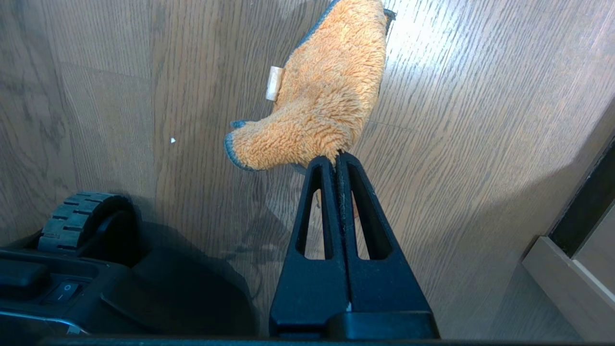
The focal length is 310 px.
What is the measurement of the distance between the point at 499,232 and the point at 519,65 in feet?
0.844

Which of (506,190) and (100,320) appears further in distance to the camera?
(506,190)

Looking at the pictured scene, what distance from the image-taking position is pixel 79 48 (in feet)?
1.363

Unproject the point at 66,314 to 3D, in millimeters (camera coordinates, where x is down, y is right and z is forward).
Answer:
(130, -217, 279)

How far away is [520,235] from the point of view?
1.598ft

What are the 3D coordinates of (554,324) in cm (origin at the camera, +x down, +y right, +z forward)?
(28.3, 46.6, 55.7)

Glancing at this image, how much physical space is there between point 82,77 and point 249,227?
32.6cm

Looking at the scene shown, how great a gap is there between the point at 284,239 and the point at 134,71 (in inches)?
13.23

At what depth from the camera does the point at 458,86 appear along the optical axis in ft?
1.326

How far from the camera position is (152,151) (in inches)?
18.55

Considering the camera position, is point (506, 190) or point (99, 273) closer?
point (99, 273)

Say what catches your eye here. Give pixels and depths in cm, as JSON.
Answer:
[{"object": "fluffy orange cloth", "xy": [327, 95], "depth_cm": 14.8}]

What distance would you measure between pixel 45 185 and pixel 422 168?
61.1 centimetres

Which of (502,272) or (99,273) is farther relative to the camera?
(502,272)

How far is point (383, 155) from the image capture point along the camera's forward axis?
1.473 ft

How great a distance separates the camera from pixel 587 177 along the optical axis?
427 mm

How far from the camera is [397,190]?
1.541ft

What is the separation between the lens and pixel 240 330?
0.491 metres
